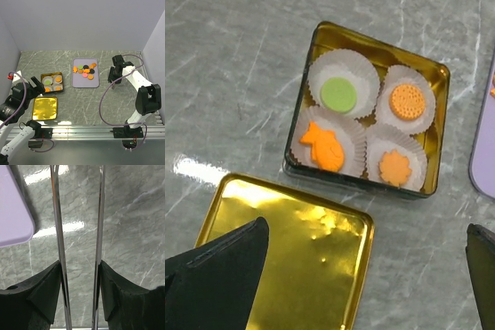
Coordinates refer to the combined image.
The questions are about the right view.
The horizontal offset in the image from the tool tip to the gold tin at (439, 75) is 7.6 centimetres right.
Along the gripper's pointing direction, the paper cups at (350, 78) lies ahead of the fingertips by 28.7 centimetres.
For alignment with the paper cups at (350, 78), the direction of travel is left.
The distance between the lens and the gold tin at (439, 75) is 43.5 centimetres.
